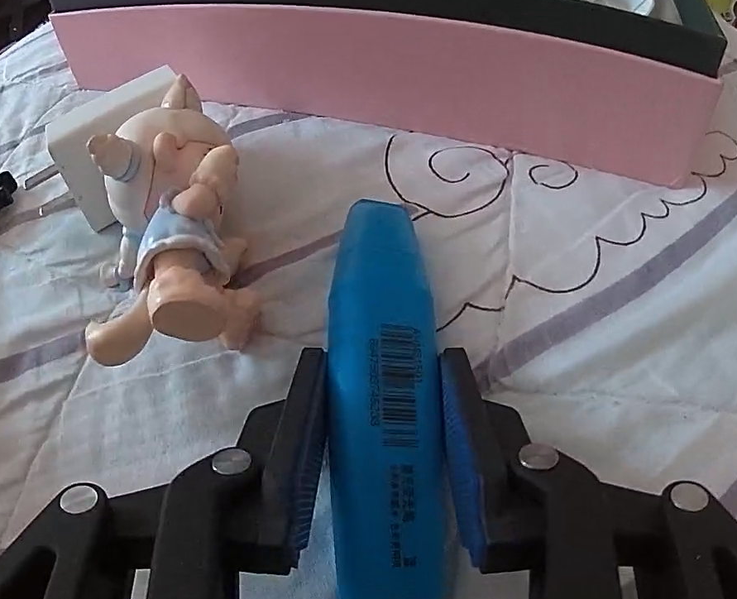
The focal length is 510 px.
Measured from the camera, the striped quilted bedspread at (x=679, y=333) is 0.123 m away.
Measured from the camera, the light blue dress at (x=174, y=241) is 0.110 m away.
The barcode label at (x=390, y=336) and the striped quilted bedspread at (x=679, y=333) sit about 0.083 m from each other.
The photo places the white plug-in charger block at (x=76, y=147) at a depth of 0.138 m.
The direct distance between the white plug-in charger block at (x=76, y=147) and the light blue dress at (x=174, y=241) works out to 0.066 m.
